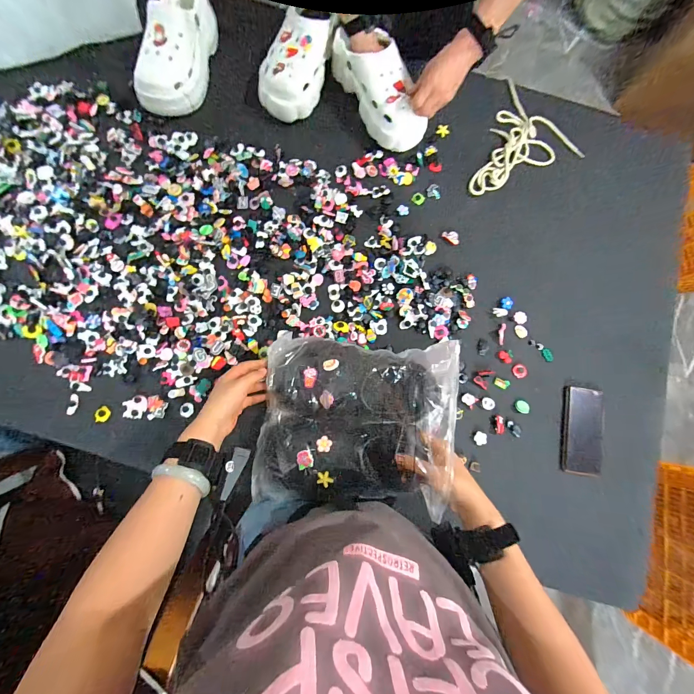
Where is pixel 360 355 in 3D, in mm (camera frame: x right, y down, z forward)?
(21, 13, 513)

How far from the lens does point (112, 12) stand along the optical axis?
594 millimetres

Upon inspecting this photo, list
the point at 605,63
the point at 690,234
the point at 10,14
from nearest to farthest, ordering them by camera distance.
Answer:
the point at 10,14 → the point at 690,234 → the point at 605,63

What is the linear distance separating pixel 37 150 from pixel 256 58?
46.3 cm

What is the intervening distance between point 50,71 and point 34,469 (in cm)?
99.6

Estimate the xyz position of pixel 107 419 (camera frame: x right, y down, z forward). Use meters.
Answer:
(-0.419, 0.126, 0.551)

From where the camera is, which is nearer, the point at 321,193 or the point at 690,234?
the point at 321,193

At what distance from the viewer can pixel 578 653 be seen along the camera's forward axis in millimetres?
313

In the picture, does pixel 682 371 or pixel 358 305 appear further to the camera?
pixel 682 371

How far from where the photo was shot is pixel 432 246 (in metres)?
0.634

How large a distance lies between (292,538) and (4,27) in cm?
95.1

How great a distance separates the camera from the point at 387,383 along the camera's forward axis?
47.3 cm

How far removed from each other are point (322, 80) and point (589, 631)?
1972mm

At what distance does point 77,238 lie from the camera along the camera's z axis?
1.911 feet

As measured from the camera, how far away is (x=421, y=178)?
65.7cm

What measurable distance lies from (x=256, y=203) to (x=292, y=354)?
32.4 cm

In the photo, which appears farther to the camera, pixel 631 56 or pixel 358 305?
pixel 631 56

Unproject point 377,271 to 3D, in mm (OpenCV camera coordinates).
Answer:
(59, -147, 616)

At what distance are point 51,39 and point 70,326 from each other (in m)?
0.538

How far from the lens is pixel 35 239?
568 mm

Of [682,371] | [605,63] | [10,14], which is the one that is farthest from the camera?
[605,63]

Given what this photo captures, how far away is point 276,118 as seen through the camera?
634 mm

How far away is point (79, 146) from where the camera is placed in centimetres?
60.4
